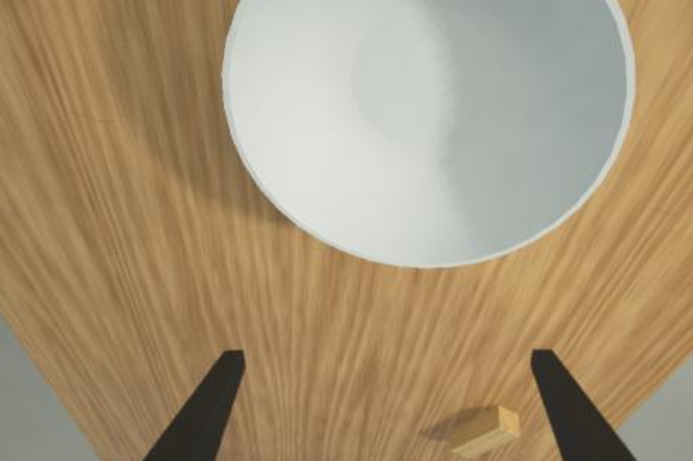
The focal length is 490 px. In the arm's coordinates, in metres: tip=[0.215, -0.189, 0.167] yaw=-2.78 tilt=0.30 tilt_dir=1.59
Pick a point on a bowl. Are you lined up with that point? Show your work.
Bowl: pixel (429, 96)
Going straight down, the gripper lands at: (420, 67)
Error right in the picture ≈ 0.005 m
Error up in the picture ≈ -0.016 m
Picture right, in the arm's axes = (cos(yaw), sin(yaw)) = (cos(-2.78), sin(-2.78)) = (-0.935, -0.354)
Picture up, in the arm's axes = (-sin(yaw), cos(yaw)) = (0.354, -0.935)
Move = error right × picture right + error up × picture up = 0.005 × (-0.935, -0.354) + (-0.016) × (0.354, -0.935) = (-0.010, 0.013) m
New position = tip + move = (0.215, -0.189) + (-0.010, 0.013) = (0.205, -0.176) m
Distance to move = √((-0.010)² + 0.013²) = 0.016 m
Lined up (within 0.02 m)? 0.016 < 0.02, so yes
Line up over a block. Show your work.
Block: pixel (484, 431)
Going straight down, the gripper lands at: (420, 67)
Error right in the picture ≈ 0.075 m
Error up in the picture ≈ -0.345 m
Picture right, in the arm's axes = (cos(yaw), sin(yaw)) = (cos(-2.78), sin(-2.78)) = (-0.935, -0.354)
Picture up, in the arm's axes = (-sin(yaw), cos(yaw)) = (0.354, -0.935)
Move = error right × picture right + error up × picture up = 0.075 × (-0.935, -0.354) + (-0.345) × (0.354, -0.935) = (-0.192, 0.296) m
New position = tip + move = (0.215, -0.189) + (-0.192, 0.296) = (0.023, 0.107) m
Distance to move = √((-0.192)² + 0.296²) = 0.353 m
Lined up before the move (within 0.02 m)? 0.353 ≥ 0.02, so no
